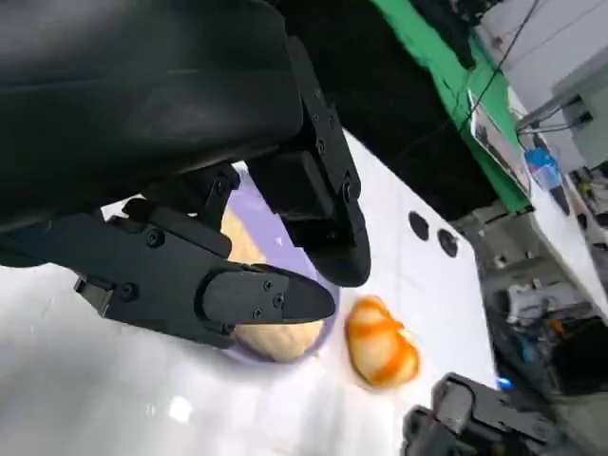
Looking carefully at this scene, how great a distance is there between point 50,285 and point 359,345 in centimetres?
28.0

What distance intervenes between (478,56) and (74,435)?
1.451 metres

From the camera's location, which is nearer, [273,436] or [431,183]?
[273,436]

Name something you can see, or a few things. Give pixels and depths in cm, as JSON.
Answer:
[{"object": "towel", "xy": [276, 336], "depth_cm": 29.6}]

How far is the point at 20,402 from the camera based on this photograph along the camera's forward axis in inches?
8.42

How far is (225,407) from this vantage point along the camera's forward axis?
0.949ft

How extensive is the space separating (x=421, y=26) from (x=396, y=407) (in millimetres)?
863

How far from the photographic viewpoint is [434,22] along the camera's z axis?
3.232ft

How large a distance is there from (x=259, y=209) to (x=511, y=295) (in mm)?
1305

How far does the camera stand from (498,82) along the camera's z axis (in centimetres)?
132.3

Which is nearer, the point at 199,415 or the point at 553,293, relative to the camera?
the point at 199,415

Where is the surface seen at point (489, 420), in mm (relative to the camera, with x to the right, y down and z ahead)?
(98, 104, 201)

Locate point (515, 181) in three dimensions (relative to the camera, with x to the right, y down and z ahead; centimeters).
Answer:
(47.9, -11.1, 86.3)

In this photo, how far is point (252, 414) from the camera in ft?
0.985

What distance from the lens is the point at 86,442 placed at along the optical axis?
0.225 m

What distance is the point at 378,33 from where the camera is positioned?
755 millimetres

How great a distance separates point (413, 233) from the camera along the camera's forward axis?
2.010ft

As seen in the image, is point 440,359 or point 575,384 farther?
point 575,384
